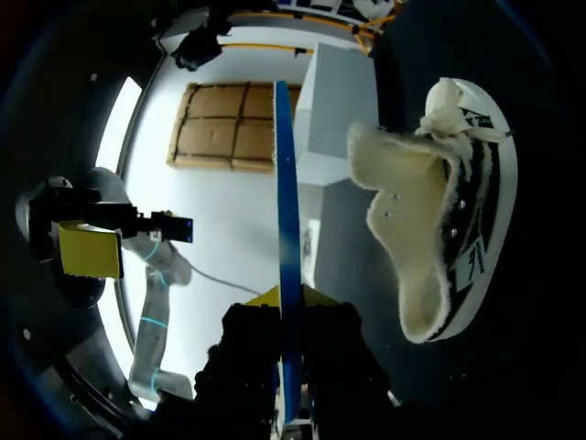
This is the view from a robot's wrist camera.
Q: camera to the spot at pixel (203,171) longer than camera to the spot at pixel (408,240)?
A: Yes.
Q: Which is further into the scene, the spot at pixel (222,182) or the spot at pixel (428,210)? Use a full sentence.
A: Of the pair the spot at pixel (222,182) and the spot at pixel (428,210), the one farther out is the spot at pixel (222,182).
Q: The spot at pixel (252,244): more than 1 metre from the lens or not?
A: Yes.
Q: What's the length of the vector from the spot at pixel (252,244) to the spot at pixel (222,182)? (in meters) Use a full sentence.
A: The actual distance between the spot at pixel (252,244) and the spot at pixel (222,182) is close to 0.55 metres.
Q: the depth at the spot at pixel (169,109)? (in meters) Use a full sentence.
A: The camera sees the spot at pixel (169,109) at a depth of 1.39 metres.
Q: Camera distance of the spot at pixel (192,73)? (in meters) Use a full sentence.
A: The image puts the spot at pixel (192,73) at a depth of 1.39 metres.
